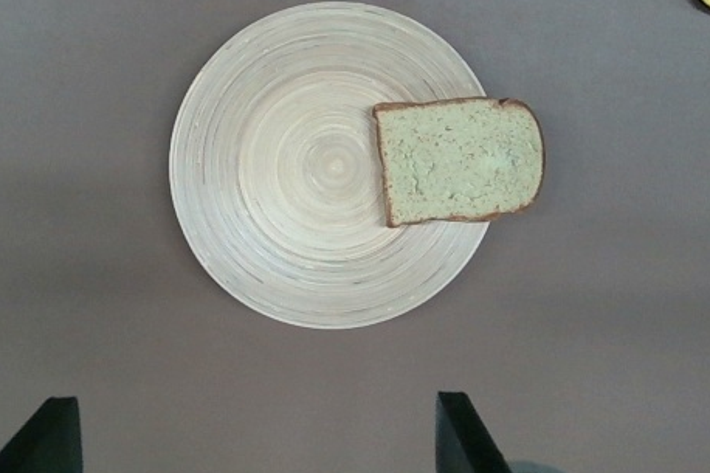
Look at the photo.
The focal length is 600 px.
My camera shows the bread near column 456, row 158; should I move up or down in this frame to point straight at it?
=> up
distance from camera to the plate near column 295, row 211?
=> 58.1 cm
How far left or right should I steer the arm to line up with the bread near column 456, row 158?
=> right 14.9 cm
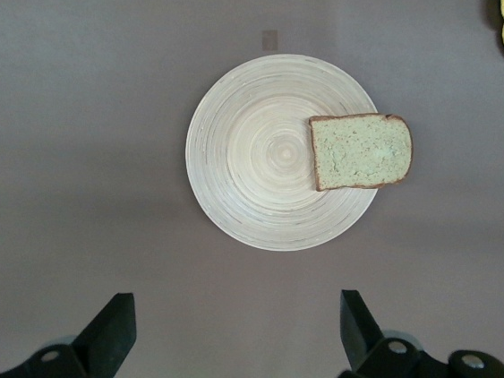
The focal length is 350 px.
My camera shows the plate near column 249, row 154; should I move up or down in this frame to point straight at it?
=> up
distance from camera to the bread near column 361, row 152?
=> 50.9 cm
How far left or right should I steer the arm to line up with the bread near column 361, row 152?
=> right 15.6 cm
